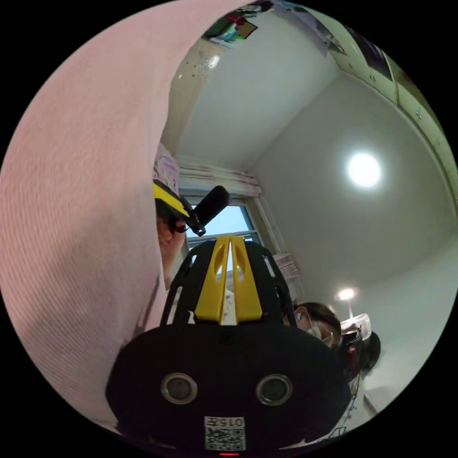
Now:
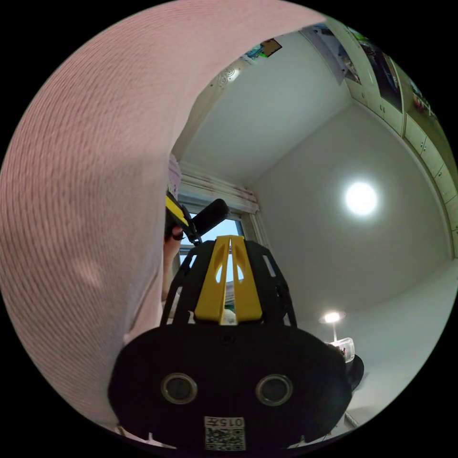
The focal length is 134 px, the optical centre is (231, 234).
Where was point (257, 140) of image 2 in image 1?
[250, 121]
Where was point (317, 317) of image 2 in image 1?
[331, 294]
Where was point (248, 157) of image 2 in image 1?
[244, 140]
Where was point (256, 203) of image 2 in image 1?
[258, 186]
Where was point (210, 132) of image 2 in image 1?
[200, 122]
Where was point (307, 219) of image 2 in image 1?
[312, 196]
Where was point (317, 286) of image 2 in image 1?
[329, 263]
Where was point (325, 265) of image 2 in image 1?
[335, 241]
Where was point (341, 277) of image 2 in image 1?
[351, 252]
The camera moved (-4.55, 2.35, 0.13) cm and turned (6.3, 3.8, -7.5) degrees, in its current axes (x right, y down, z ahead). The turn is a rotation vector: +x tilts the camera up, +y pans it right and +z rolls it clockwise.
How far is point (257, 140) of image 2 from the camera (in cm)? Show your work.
Same point in image 1: (250, 121)
Lens distortion: too large to triangulate
Estimated depth ≈ 271.1 cm
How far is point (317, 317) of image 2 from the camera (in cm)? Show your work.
Same point in image 1: (331, 294)
Lens distortion: too large to triangulate
Estimated depth ≈ 248.5 cm
